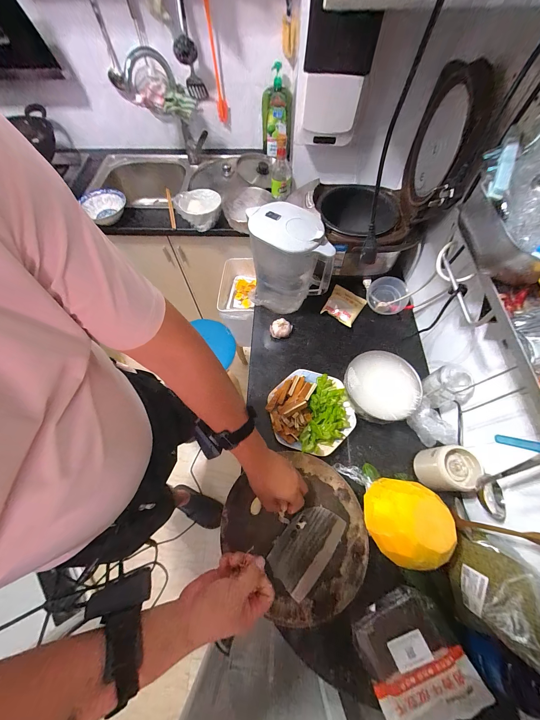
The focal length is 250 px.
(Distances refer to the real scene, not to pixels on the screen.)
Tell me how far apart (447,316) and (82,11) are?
151.6 cm

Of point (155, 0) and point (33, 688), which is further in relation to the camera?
point (155, 0)

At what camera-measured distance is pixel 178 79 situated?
0.913 m

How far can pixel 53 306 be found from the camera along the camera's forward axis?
0.221 meters

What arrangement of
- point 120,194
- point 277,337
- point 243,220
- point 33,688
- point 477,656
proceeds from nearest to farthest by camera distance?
1. point 33,688
2. point 477,656
3. point 277,337
4. point 243,220
5. point 120,194

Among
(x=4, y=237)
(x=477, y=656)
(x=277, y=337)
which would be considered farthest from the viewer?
(x=277, y=337)

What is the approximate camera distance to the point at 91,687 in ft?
0.832

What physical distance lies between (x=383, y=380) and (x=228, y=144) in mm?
1224

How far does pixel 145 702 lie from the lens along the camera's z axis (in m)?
0.999

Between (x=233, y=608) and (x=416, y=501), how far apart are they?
32.5 cm

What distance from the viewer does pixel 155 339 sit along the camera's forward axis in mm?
336

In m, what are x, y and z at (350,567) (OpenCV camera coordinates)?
(0.150, 0.387, 0.471)

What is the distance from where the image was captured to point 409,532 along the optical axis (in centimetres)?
41.3

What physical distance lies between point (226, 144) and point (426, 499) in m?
1.464

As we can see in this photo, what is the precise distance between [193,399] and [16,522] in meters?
0.212

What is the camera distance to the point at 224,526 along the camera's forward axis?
500 mm

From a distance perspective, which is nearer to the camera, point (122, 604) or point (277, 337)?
point (122, 604)

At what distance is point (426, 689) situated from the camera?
16.29 inches

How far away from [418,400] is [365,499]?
255 mm

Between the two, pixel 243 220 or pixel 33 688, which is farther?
pixel 243 220

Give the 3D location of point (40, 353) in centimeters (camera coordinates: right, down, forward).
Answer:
(-19.7, -0.6, 21.7)

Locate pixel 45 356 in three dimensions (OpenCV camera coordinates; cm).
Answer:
(-19.7, -0.3, 22.2)

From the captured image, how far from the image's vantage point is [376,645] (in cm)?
44.3
